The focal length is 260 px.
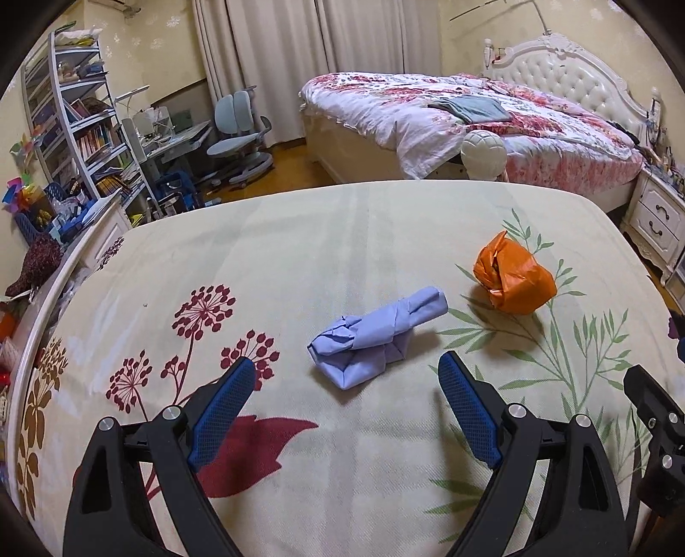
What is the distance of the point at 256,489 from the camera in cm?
9.3

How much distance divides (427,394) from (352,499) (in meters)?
0.063

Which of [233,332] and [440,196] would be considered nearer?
[233,332]

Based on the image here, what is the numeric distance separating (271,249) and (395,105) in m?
0.644

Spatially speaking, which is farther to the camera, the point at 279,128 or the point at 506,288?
the point at 279,128

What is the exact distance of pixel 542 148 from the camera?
17.38 inches

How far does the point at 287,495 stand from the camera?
0.092m

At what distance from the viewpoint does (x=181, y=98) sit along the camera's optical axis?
167.0 centimetres

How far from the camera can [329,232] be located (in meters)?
0.218

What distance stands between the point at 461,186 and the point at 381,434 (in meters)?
0.251

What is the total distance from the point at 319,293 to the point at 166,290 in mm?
149

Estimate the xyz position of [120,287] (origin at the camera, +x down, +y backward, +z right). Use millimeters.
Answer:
(-1, -220, -256)

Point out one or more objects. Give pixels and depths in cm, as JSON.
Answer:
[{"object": "desk chair", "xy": [240, 133], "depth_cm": 187.1}, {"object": "orange crumpled bag", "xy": [512, 281], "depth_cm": 11.1}, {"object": "crumpled pale blue paper wad", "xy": [377, 336], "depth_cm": 12.2}, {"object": "flowered tablecloth", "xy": [300, 257], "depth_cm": 20.2}, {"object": "bed", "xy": [471, 124], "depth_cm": 43.4}]

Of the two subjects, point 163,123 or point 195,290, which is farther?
point 163,123

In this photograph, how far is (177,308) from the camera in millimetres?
184

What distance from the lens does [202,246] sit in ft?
0.784

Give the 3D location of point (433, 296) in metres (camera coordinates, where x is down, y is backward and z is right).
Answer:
(0.004, -0.126, 0.045)

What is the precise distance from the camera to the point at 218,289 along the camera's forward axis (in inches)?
7.53
